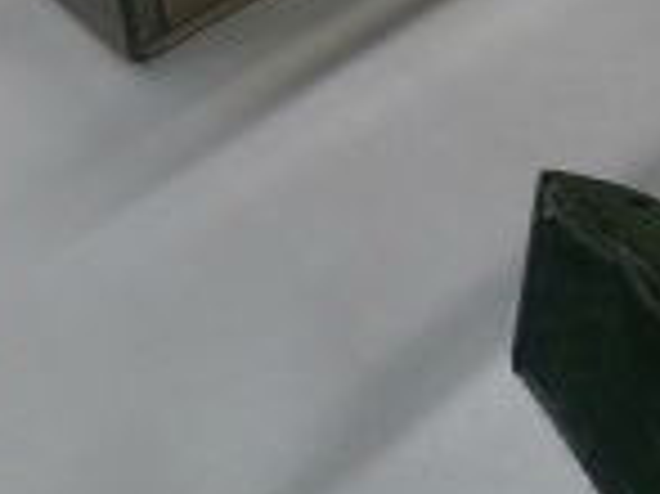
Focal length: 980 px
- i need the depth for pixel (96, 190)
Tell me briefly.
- Pixel (96, 190) is at a depth of 19.2 cm.
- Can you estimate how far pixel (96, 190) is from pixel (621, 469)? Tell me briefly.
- Going straight from pixel (621, 469) to pixel (96, 190) covers 12.6 cm.
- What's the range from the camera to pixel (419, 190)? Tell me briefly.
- The z-distance from the camera to pixel (419, 190) is 19.3 cm.
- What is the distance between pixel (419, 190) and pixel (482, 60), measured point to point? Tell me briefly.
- The Euclidean distance from pixel (419, 190) to pixel (482, 60) measures 4.0 cm.
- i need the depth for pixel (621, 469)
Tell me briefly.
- Measured from the camera, pixel (621, 469) is 9.5 cm away.
